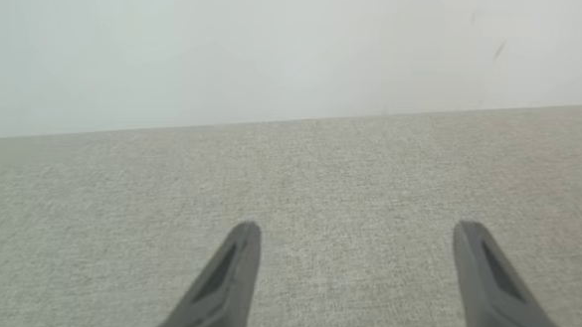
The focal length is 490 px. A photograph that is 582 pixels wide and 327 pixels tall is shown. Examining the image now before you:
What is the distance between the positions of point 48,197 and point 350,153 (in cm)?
16.5

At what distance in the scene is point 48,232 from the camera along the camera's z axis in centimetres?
23.6

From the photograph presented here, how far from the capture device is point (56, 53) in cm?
50.5

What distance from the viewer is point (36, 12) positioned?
0.489 meters

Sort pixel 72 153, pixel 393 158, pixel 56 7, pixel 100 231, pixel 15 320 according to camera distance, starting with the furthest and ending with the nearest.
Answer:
pixel 56 7, pixel 72 153, pixel 393 158, pixel 100 231, pixel 15 320

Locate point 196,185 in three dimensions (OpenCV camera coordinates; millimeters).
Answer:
(-49, 12, 263)

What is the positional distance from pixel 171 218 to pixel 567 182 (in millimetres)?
200

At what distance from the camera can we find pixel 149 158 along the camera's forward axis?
0.303 meters

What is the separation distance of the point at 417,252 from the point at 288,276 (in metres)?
0.054

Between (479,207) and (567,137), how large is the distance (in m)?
0.116

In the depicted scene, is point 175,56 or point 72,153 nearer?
point 72,153

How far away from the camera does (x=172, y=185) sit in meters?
0.266

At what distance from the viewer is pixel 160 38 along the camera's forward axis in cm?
50.0

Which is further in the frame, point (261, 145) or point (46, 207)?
point (261, 145)

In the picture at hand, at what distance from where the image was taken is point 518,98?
52.9 cm

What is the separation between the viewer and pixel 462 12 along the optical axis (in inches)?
19.31

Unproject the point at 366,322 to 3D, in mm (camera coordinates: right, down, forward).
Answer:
(27, 56, 163)

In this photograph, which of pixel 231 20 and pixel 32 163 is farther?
pixel 231 20

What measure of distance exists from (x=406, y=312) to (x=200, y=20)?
40.0 cm

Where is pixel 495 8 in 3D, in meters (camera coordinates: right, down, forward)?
(0.210, -0.159, 0.489)

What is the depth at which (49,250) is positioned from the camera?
0.221 meters

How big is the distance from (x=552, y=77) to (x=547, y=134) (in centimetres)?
26.8

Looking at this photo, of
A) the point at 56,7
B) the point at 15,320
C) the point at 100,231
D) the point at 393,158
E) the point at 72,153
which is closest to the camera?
the point at 15,320
